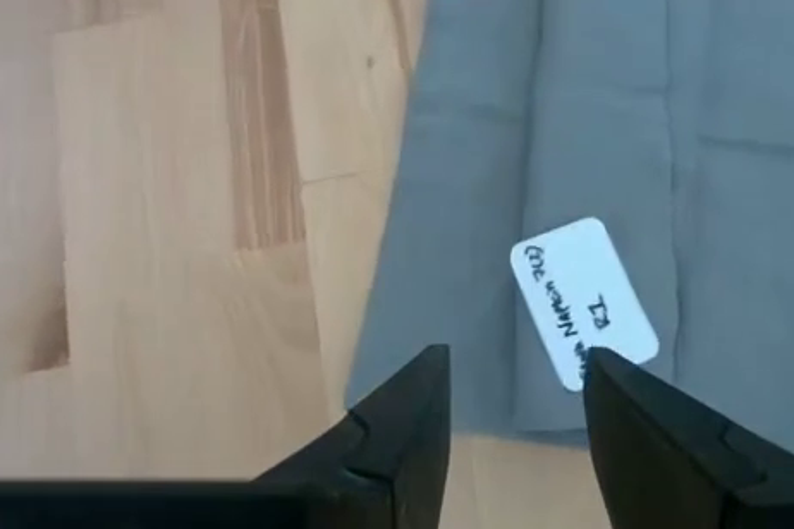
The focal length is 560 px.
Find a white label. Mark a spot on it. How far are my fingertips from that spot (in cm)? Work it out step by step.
Where the fingertips would meet: at (524, 366), depth ≈ 10.9 cm
White label: at (585, 303), depth ≈ 19.3 cm
Ahead = object depth - fingertip depth = 19.3 - 10.9 = 8.4 cm
Right of the fingertips ≈ 2.9 cm
Down from the fingertips ≈ -0.7 cm
Total distance = sqrt(ahead^2 + right^2 + down^2) = sqrt(8.4^2 + 2.9^2 + (-0.7)^2) = 8.9 cm
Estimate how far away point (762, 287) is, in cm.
19.3
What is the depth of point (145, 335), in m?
0.204
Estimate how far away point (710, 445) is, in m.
0.067
